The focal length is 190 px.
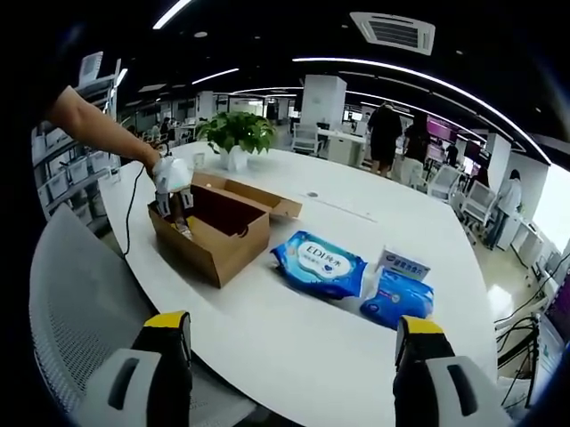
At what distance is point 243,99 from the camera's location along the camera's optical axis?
16.408ft

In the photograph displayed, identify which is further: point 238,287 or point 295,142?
point 295,142

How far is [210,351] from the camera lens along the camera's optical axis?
0.708 ft

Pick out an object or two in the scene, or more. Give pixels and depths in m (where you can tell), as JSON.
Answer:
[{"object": "large blue wipes pack", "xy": [319, 262], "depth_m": 0.352}, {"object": "potted plant", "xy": [236, 133], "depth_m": 0.734}, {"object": "grey mesh chair", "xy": [80, 302]}, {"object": "white table", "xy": [294, 338], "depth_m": 0.255}]

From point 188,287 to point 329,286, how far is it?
10.30 inches

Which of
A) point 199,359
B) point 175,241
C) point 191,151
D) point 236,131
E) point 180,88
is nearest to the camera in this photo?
point 199,359

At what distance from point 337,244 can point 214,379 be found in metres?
0.395

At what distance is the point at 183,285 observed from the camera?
30.8 cm

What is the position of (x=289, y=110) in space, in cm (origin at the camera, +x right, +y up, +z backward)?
(-10.5, 377.6, -515.8)

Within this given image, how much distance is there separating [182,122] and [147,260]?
6571 mm

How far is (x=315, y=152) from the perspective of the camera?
130.22 inches

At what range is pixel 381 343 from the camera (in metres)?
0.245

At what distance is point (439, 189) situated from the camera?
192.2 centimetres

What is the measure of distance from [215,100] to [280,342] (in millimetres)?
7218

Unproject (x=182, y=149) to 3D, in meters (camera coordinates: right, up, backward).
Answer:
(-0.992, 0.709, -1.365)

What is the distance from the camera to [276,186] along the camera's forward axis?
0.730m

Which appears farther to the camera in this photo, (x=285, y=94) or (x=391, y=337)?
(x=285, y=94)

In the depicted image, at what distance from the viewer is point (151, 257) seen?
0.348m
